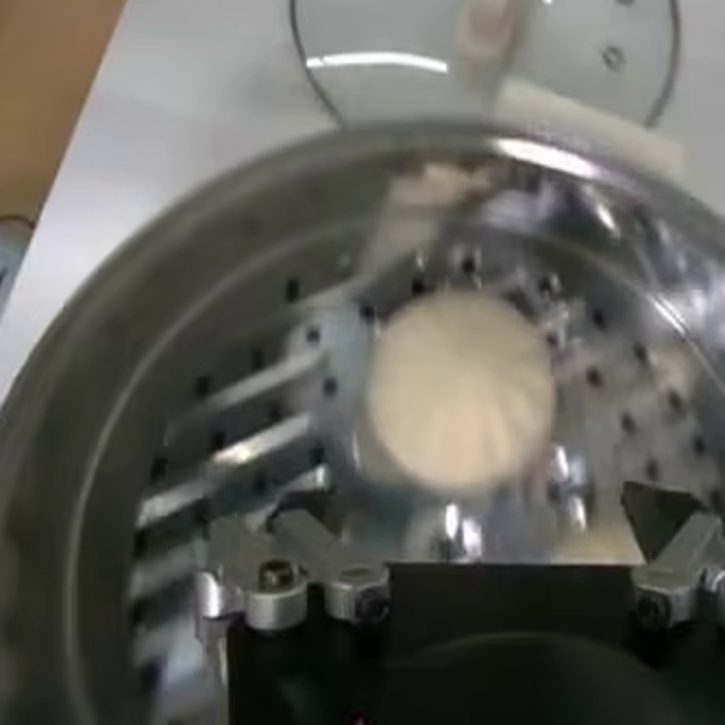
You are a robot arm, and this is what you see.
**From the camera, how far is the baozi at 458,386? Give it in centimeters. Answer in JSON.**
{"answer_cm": 26.2}

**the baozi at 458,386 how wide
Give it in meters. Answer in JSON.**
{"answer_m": 0.072}

